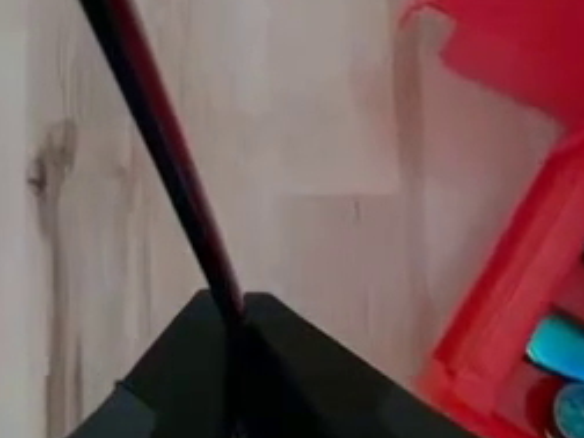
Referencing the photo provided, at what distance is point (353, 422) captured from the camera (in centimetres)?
7.0

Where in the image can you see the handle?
(105,38)

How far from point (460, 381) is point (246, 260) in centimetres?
8.3

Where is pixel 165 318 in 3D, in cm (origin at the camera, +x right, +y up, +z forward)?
(-4.4, -3.4, 25.7)

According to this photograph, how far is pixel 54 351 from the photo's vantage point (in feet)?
0.829

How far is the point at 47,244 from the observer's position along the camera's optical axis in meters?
0.257

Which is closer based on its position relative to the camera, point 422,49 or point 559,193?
point 559,193

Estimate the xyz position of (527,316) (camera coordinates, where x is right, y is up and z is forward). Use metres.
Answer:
(0.062, -0.026, 0.216)

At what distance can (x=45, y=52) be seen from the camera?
10.41 inches

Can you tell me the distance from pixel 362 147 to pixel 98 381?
12.2 cm

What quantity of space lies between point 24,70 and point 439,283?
0.542 ft

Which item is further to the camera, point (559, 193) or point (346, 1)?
point (346, 1)

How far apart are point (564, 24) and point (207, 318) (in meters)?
0.144

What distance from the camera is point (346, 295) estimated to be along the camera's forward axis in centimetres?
26.3

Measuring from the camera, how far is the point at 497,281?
8.95 inches

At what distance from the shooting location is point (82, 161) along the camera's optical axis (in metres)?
0.261

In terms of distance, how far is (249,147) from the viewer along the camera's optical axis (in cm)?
26.6
